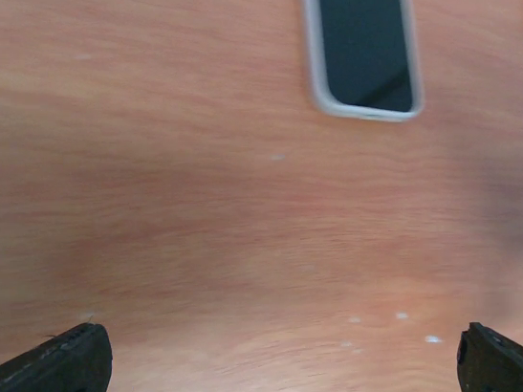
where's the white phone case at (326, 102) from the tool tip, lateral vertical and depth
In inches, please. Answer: 1 to the right; 2 up; 5 forward
